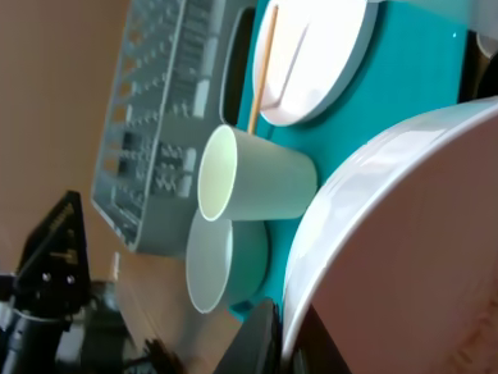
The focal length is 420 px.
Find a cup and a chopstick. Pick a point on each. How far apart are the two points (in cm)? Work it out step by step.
Cup: pixel (257, 176), depth ~ 31.2 cm
Chopstick: pixel (275, 10), depth ~ 43.9 cm
Gap across the image ~ 17.3 cm
Depth gap = 43.9 - 31.2 = 12.7 cm
Distance = sqrt(gap across the image**2 + depth gap**2) = sqrt(17.3**2 + 12.7**2) = 21.5 cm
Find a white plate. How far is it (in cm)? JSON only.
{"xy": [327, 16], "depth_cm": 38.2}
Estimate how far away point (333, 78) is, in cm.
35.4
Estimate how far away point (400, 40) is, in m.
0.301
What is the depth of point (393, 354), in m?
0.133
